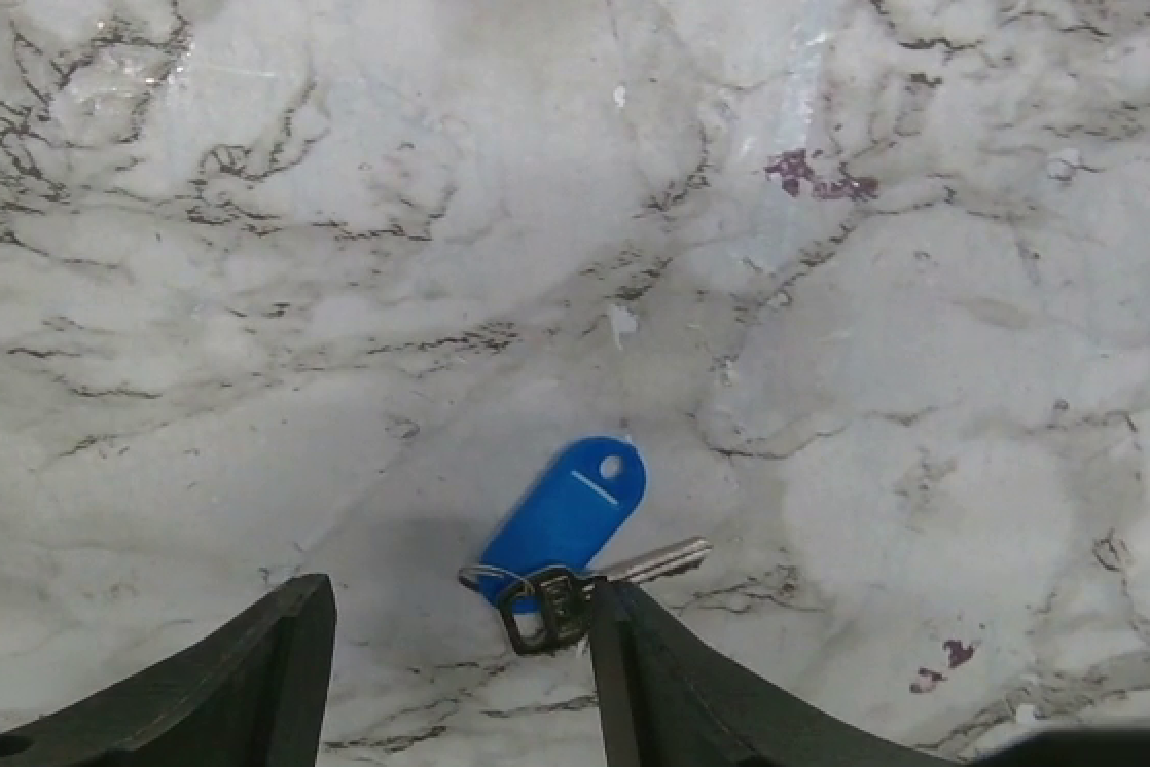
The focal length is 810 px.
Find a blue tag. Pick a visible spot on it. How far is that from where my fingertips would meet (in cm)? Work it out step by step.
Where the fingertips would meet: pixel (461, 597), depth ≈ 14.9 cm
Blue tag: pixel (589, 490), depth ≈ 18.4 cm
Ahead = object depth − fingertip depth = 18.4 − 14.9 = 3.5 cm
Right of the fingertips ≈ 2.7 cm
Down from the fingertips ≈ -2.0 cm
Straight-line distance = √(ahead² + right² + down²) = √(3.5² + 2.7² + (-2.0)²) = 4.9 cm
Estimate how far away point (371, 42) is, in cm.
15.0
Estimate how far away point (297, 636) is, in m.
0.12
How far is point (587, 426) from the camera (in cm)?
18.1
